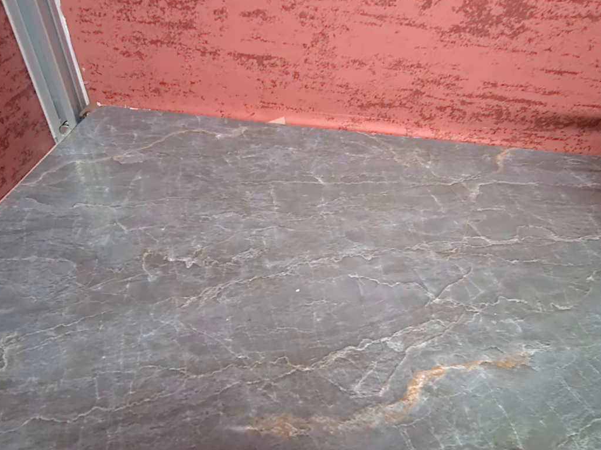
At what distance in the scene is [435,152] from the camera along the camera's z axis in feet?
1.316

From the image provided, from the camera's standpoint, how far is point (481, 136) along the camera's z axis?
44.9 cm

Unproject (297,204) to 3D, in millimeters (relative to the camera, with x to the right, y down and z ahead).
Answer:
(-3, -15, 323)

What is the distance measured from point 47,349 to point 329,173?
0.804 ft

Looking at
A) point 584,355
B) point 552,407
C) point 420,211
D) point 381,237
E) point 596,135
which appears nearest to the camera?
point 552,407

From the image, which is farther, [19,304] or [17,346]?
[19,304]

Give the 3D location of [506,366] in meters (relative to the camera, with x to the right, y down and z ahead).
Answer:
(0.119, 0.077, 0.222)

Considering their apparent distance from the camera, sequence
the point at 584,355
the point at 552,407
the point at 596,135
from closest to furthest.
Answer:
the point at 552,407 < the point at 584,355 < the point at 596,135

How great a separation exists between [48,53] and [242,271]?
321 mm

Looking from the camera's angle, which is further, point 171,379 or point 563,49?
point 563,49

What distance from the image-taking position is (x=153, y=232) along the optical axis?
0.949ft

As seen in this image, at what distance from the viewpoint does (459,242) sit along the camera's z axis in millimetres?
301

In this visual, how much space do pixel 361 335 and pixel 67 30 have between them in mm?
414

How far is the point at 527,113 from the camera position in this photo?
42.8 cm

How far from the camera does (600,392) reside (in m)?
0.214

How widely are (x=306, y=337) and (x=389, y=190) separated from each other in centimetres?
16.8

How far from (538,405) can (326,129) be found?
11.87 inches

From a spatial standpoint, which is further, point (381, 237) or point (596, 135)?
point (596, 135)

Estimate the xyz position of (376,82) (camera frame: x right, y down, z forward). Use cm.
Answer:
(7.9, -13.9, 42.2)

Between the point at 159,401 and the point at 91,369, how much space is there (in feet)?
0.144

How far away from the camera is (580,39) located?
378 mm

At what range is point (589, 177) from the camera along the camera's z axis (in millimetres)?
382

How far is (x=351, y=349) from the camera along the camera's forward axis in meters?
0.221
